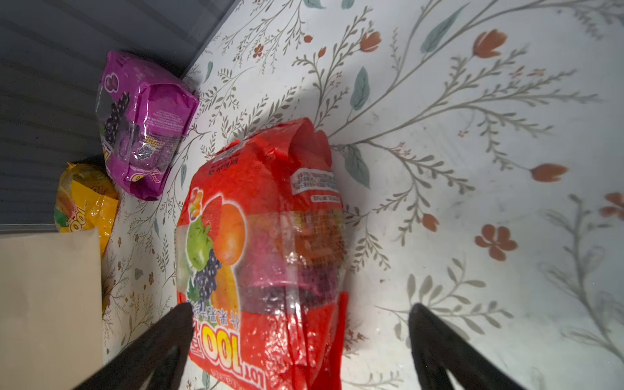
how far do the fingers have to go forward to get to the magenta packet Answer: 21.1 cm.
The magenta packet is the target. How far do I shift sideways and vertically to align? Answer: 17.7 cm to the left; 5.4 cm up.
